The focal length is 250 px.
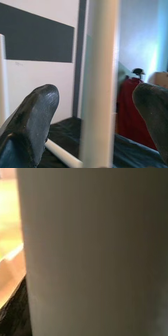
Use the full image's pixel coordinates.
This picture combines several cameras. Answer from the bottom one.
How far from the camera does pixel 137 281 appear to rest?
0.053 m

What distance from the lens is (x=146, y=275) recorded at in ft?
0.171

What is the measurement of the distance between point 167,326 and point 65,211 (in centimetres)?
3.4

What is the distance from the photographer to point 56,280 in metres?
0.060

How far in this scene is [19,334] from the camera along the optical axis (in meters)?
0.066

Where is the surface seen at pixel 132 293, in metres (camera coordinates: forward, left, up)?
(0.054, -0.010, -0.009)

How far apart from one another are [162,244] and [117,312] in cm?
1.8

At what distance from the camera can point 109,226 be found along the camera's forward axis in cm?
5.0

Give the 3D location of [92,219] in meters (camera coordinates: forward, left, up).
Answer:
(0.051, -0.002, 0.007)

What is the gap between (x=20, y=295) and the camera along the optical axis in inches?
2.92

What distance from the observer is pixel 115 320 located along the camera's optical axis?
5.8cm

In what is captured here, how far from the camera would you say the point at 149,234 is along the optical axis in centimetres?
4.9
